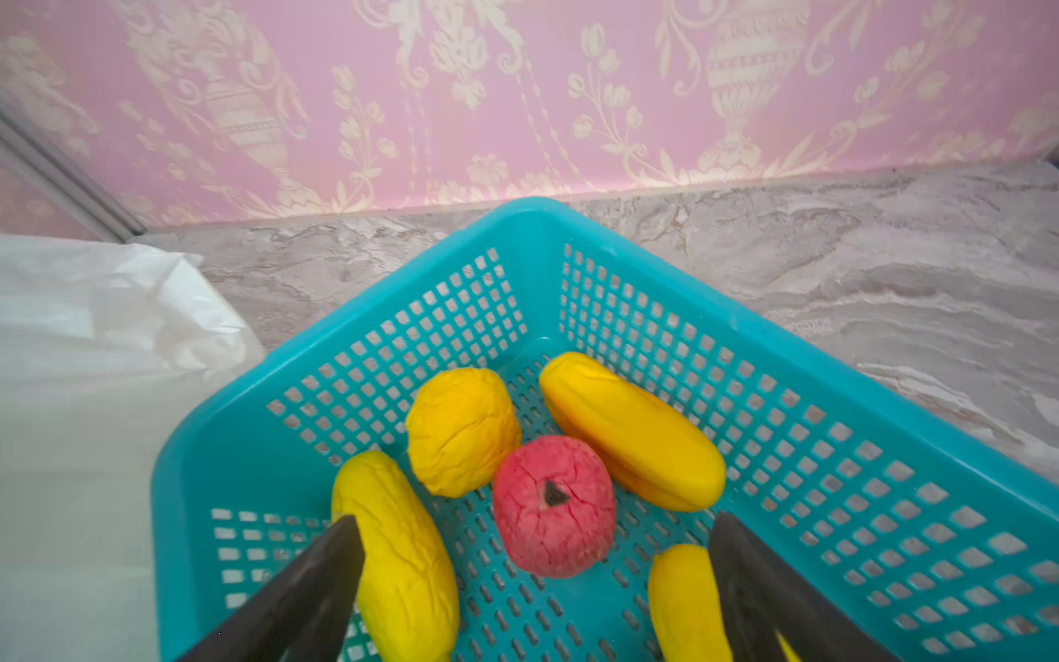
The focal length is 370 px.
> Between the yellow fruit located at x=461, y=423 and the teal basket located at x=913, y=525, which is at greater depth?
the yellow fruit
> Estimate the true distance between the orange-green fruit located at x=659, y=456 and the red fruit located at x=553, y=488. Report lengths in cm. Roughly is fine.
~6 cm
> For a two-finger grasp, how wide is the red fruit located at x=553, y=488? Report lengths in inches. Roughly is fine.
~3 in
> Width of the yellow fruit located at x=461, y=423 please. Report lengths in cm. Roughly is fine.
~7 cm
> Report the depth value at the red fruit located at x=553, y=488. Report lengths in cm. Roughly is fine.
~20 cm
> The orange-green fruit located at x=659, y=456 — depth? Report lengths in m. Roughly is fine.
~0.21 m
